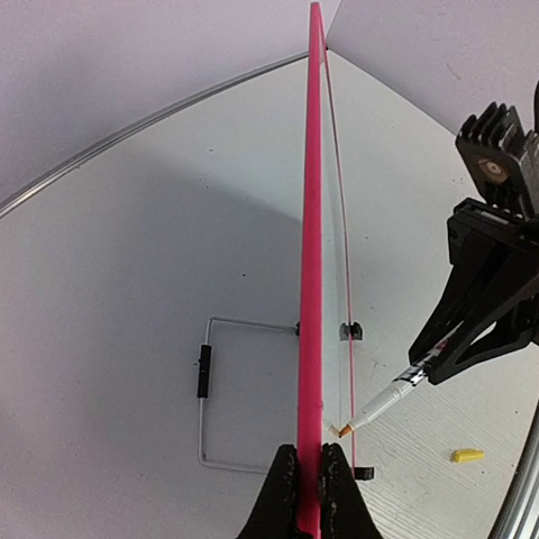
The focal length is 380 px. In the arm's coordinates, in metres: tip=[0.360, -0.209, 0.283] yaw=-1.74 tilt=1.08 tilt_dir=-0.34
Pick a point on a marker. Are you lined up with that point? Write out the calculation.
Marker: at (409, 378)
Spot straight below the gripper: (225, 482)
Offset right in the picture ≈ 0.064 m
Offset up in the picture ≈ 0.044 m
Picture right, in the arm's axes = (cos(yaw), sin(yaw)) = (cos(-1.74), sin(-1.74)) = (-0.168, -0.986)
Picture up, in the arm's axes = (-sin(yaw), cos(yaw)) = (0.986, -0.168)
Move = offset right × picture right + offset up × picture up = 0.064 × (-0.168, -0.986) + 0.044 × (0.986, -0.168) = (0.033, -0.070) m
Goal = tip + move = (0.360, -0.209) + (0.033, -0.070) = (0.393, -0.279) m
Distance to move = √(0.033² + (-0.070)²) = 0.077 m
Lined up (within 0.02 m)? 0.077 ≥ 0.02, so no
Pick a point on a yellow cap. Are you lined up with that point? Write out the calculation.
Yellow cap: at (464, 455)
Spot straight below the gripper: (225, 482)
Offset right in the picture ≈ 0.272 m
Offset up in the picture ≈ 0.027 m
Picture right, in the arm's axes = (cos(yaw), sin(yaw)) = (cos(-1.74), sin(-1.74)) = (-0.168, -0.986)
Picture up, in the arm's axes = (-sin(yaw), cos(yaw)) = (0.986, -0.168)
Move = offset right × picture right + offset up × picture up = 0.272 × (-0.168, -0.986) + 0.027 × (0.986, -0.168) = (-0.019, -0.273) m
Goal = tip + move = (0.360, -0.209) + (-0.019, -0.273) = (0.341, -0.482) m
Distance to move = √((-0.019)² + (-0.273)²) = 0.274 m
Lined up (within 0.02 m)? 0.274 ≥ 0.02, so no
